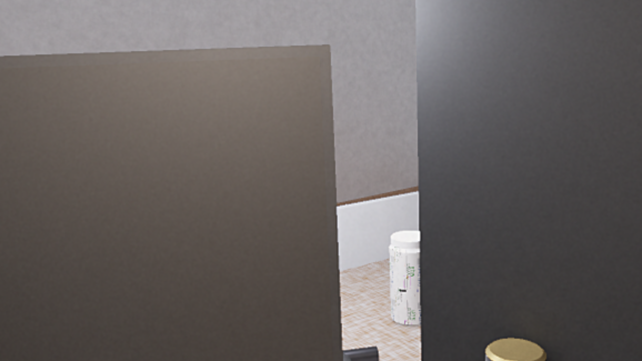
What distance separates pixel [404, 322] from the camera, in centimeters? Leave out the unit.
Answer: 104.0
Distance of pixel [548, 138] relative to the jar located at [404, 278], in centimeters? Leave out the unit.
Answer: 44.0
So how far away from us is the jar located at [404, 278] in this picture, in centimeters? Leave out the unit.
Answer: 102.5
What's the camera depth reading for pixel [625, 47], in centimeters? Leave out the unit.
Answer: 57.0
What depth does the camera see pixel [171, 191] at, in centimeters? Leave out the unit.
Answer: 48.7
